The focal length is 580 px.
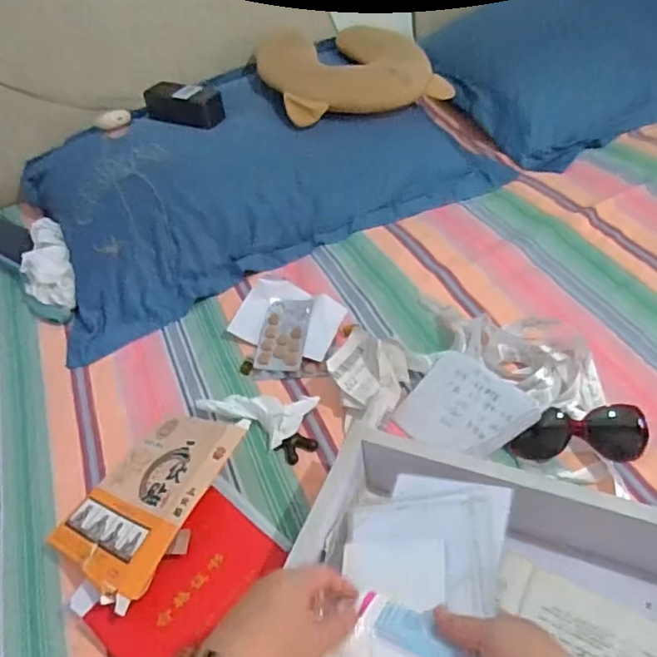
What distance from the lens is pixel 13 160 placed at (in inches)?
39.78

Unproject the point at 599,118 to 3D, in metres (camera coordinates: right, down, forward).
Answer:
(0.477, -0.370, 1.018)

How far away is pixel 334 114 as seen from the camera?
0.972 m

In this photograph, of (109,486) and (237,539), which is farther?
(109,486)

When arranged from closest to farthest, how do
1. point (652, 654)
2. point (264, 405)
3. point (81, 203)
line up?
point (652, 654), point (264, 405), point (81, 203)

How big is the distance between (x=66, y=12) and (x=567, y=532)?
1069 millimetres

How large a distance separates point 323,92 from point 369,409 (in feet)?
1.894

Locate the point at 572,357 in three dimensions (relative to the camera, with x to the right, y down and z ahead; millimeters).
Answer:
(278, 33, 659)

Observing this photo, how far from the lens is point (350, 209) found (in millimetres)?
923

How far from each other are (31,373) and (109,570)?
0.365 m

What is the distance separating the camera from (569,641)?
18.49 inches

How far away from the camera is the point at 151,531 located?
526mm

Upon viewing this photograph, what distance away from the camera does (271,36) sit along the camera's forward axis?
105.9cm

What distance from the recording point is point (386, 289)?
0.797 meters

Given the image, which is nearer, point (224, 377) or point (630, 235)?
point (224, 377)

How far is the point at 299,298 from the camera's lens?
775 mm

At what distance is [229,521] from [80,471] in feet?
0.697

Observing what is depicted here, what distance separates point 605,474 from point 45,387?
665 millimetres

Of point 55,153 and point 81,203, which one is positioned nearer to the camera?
point 81,203

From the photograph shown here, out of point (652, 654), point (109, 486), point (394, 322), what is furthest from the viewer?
point (394, 322)

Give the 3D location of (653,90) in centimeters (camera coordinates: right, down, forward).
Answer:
(59.5, -43.6, 105.8)

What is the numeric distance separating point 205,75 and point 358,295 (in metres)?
0.541

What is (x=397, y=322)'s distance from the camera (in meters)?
0.755
